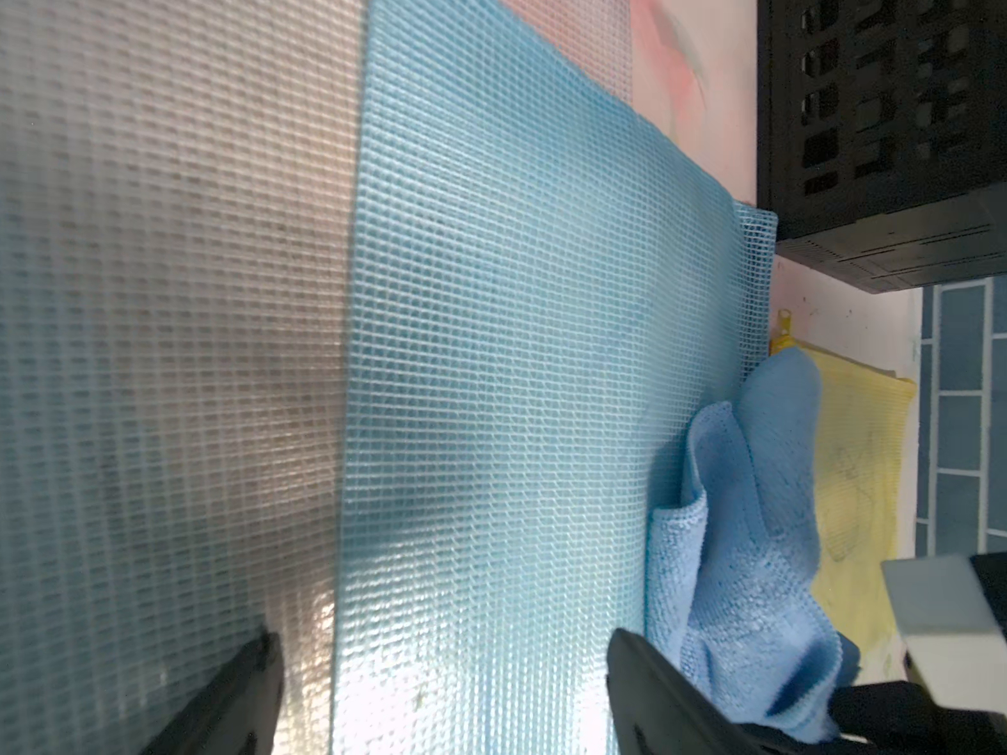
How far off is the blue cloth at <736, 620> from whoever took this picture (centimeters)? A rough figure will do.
17 centimeters
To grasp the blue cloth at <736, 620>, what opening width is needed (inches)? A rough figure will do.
3 inches
